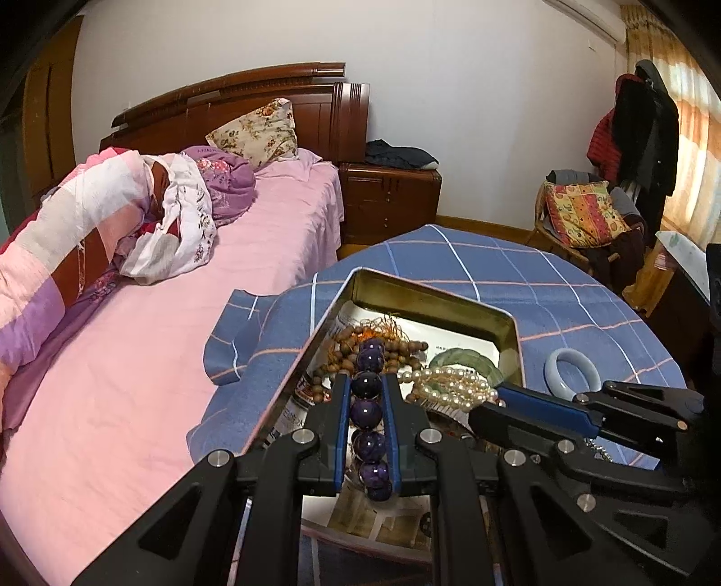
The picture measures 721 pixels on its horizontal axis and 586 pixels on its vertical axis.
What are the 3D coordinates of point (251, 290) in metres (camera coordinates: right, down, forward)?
(-0.220, -0.040, 0.519)

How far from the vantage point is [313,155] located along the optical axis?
127.1 centimetres

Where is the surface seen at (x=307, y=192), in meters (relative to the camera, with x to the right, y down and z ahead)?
(-0.212, -0.450, 0.974)

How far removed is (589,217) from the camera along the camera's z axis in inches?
36.43

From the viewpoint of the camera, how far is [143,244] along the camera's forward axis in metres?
0.490

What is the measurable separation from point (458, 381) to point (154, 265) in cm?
65.3

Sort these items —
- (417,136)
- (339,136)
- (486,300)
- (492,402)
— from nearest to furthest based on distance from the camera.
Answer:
(492,402) < (486,300) < (339,136) < (417,136)

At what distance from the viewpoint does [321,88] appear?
1.129m

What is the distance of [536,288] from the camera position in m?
0.321

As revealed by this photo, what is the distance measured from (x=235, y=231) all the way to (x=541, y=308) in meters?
0.757

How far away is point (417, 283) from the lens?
232mm

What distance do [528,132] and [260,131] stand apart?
1.709 m

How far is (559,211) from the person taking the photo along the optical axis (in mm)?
1024

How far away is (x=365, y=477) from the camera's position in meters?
0.105

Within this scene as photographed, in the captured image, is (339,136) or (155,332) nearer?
(155,332)

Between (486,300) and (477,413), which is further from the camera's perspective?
(486,300)

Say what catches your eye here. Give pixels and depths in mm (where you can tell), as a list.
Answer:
- open metal tin (432, 295): 234 mm
- green stone bracelet (468, 360)
- round table (563, 288): 328 mm
- wooden nightstand (389, 198): 1370 mm
- pale bangle (572, 371)
- bed (157, 338): 397 mm

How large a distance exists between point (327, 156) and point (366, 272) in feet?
4.516
